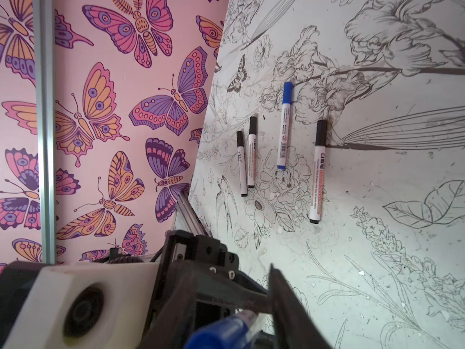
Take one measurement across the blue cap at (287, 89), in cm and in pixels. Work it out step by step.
Physical size ≈ 3.4 cm
Opposite edges: (287, 103), (288, 82)
Apparent size = √((288 - 287)² + (103 - 82)²) = 21 px
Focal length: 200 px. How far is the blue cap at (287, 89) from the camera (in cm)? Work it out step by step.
Depth = focal length · physical size / apparent size = 200 · 3.4 / 21 = 32.4 cm
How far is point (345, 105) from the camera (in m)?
0.26
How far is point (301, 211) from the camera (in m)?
0.31
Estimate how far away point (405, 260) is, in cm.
20.3
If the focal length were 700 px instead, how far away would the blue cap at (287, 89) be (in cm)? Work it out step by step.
Depth = focal length · physical size / apparent size = 700 · 3.4 / 21 = 113.3 cm
